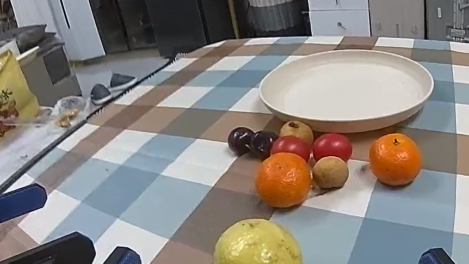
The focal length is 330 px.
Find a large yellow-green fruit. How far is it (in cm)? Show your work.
Location: (259, 262)
Endpoints: (214, 263), (302, 263)
Span in pixels = 302 - 214 = 88 px
Actual span ≈ 4.7 cm
Distance = focal length × actual span / span in pixels = 330 × 4.7 / 88 = 17.6 cm
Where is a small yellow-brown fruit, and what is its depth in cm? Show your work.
Location: (328, 171)
Endpoints: (312, 172), (348, 172)
Span in pixels = 348 - 312 = 36 px
Actual span ≈ 2.8 cm
Distance = focal length × actual span / span in pixels = 330 × 2.8 / 36 = 25.7 cm
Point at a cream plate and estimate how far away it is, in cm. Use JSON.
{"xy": [338, 90], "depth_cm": 40.3}
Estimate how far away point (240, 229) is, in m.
0.179
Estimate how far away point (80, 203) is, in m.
0.301
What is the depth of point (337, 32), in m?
1.814
